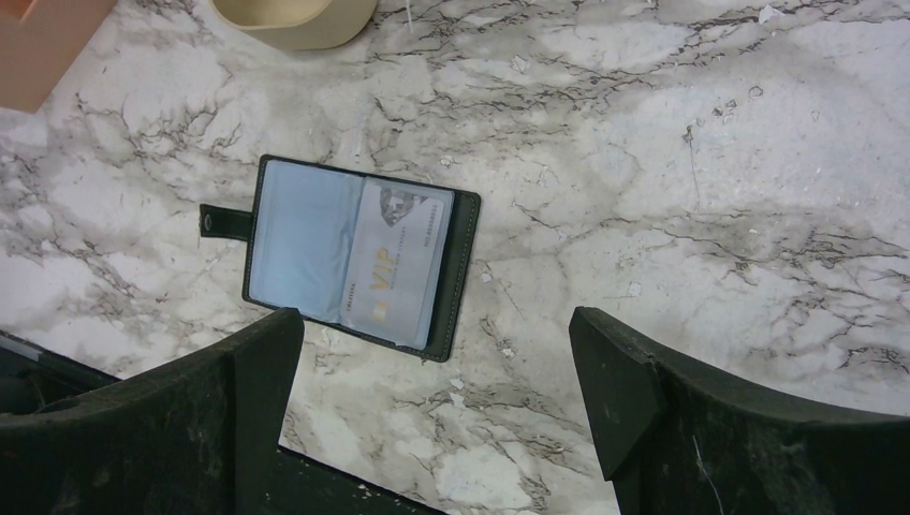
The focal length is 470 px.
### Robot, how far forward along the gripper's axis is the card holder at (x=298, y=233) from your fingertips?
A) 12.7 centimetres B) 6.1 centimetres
A

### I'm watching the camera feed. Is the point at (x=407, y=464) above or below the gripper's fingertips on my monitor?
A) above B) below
B

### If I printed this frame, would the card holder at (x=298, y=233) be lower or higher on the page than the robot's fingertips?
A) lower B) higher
B

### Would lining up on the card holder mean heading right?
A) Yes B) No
B

